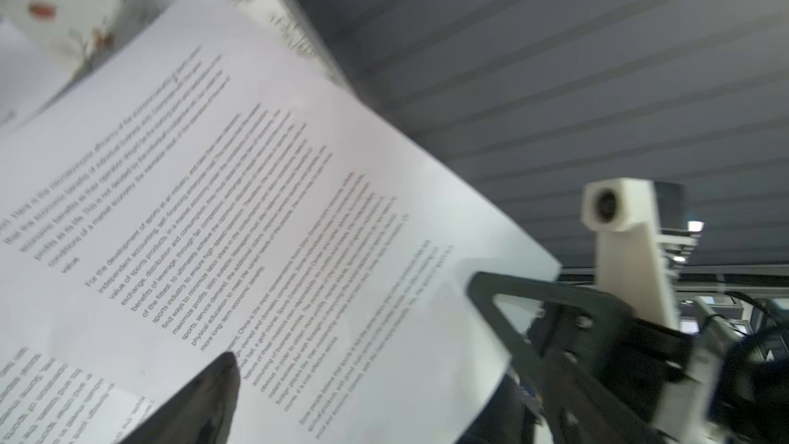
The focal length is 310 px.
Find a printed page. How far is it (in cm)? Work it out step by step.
Position in the image: (208, 210)
Edge pixels: (38, 118), (461, 431)
Apparent span = √((461 - 38)² + (431 - 118)²) = 526 px
Physical span ≈ 29.0 cm
Distance = focal length × physical span / apparent span = 310 × 29.0 / 526 = 17.1 cm
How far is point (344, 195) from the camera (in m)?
0.192
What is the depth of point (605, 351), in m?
0.168
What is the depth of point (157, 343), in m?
0.162
